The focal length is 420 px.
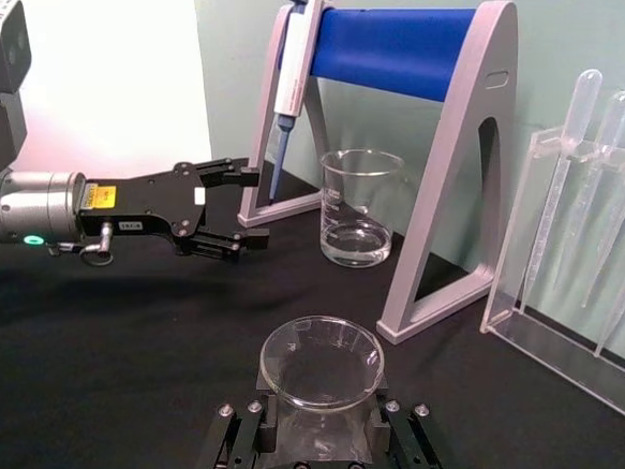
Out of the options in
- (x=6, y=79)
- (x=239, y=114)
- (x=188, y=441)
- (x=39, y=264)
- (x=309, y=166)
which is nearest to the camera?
(x=6, y=79)

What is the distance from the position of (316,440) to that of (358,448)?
1.5 centimetres

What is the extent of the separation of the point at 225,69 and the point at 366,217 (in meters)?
0.582

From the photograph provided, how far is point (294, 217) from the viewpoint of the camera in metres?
0.610

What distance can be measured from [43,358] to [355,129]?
0.458 meters

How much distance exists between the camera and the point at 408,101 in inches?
19.79

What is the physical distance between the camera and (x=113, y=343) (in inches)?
14.69

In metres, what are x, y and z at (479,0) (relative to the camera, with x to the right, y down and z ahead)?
(0.157, -0.220, 0.401)

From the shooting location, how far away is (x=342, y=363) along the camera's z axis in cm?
16.4

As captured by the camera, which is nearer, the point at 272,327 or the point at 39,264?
the point at 272,327

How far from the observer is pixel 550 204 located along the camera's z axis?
1.112 ft

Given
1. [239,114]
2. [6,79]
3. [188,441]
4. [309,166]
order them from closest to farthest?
[6,79] < [188,441] < [309,166] < [239,114]

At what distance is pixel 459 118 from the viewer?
0.317m

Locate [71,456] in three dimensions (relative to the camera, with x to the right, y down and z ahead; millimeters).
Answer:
(-163, 151, 277)

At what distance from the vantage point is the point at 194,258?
1.652ft

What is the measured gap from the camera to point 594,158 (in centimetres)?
29.4

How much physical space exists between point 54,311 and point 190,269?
0.142 m

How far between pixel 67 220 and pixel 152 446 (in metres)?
0.177

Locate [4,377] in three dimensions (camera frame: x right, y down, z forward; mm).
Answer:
(-253, 117, 335)

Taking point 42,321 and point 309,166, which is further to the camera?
point 309,166

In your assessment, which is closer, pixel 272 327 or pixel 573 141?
pixel 573 141

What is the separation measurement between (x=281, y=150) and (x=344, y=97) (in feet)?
0.536

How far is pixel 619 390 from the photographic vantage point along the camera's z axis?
1.090 feet
